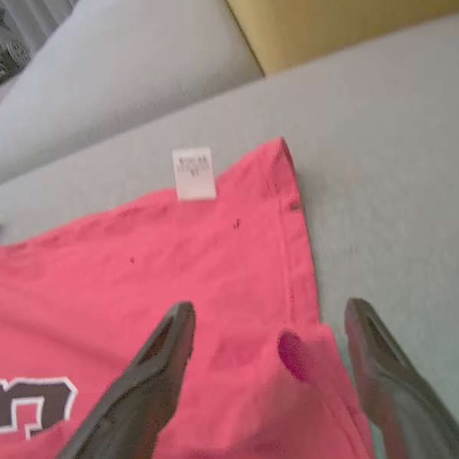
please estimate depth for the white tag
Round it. 0.25 metres
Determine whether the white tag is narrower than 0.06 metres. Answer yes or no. yes
